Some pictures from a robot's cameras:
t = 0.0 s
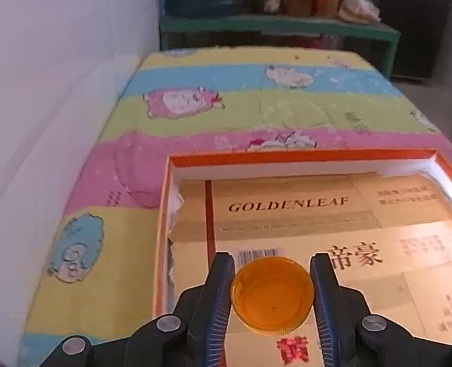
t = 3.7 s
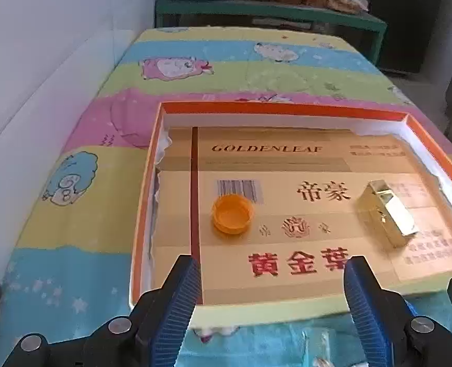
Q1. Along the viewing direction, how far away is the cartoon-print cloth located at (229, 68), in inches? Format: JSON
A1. {"estimate_in": 19.5}

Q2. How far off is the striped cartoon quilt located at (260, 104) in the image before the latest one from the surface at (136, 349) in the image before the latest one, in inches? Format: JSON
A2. {"estimate_in": 16.5}

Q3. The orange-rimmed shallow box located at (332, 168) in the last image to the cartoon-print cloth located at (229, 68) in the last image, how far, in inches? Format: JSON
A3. {"estimate_in": 11.0}

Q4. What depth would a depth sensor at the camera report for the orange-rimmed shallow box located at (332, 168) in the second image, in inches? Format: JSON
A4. {"estimate_in": 11.7}

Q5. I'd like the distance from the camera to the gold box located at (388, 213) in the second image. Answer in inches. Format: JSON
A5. {"estimate_in": 9.4}

